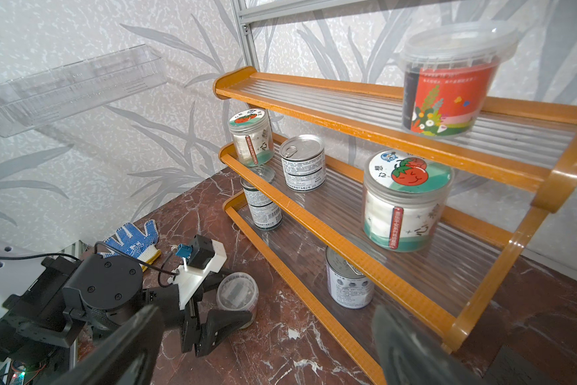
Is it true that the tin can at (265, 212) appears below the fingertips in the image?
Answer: no
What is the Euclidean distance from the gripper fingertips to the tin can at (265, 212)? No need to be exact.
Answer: about 395 mm
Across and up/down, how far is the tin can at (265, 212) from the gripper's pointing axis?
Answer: left 5 mm / down 178 mm
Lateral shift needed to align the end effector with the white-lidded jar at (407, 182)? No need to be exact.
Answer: right 143 mm
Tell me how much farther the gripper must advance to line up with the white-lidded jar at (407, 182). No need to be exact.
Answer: about 146 mm
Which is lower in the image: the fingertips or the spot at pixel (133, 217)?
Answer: the fingertips
